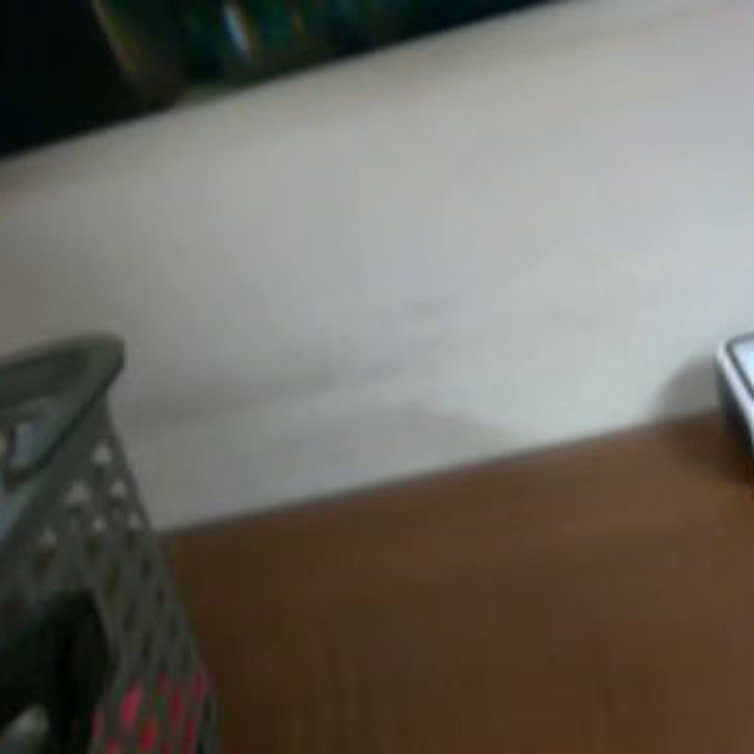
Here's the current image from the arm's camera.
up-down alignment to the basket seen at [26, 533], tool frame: Down 10.3cm
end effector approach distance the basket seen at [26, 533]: 14.6cm
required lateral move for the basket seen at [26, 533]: Left
